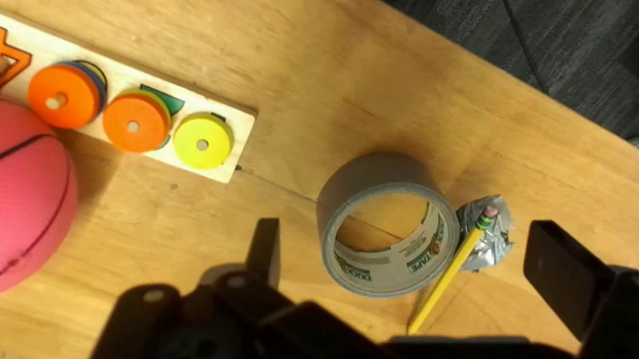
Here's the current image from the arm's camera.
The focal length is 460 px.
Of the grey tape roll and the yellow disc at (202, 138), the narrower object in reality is the yellow disc.
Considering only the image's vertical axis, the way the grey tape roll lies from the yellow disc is down.
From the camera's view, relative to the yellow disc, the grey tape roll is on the right.
